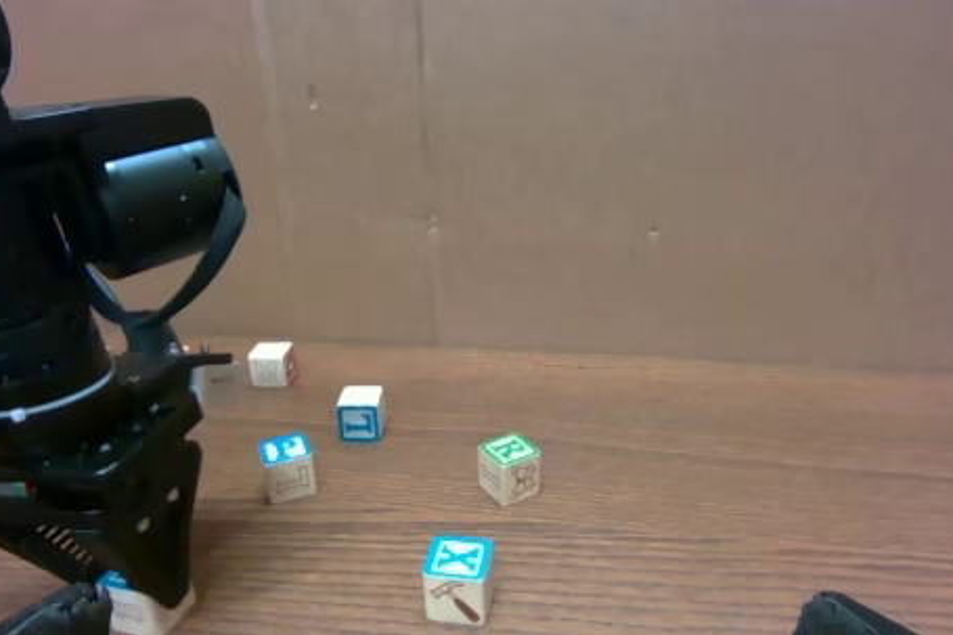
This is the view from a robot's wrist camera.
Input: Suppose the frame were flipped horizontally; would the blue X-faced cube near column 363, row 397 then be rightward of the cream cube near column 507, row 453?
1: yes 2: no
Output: 1
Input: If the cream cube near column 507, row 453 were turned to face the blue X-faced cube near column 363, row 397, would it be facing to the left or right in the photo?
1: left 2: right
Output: 1
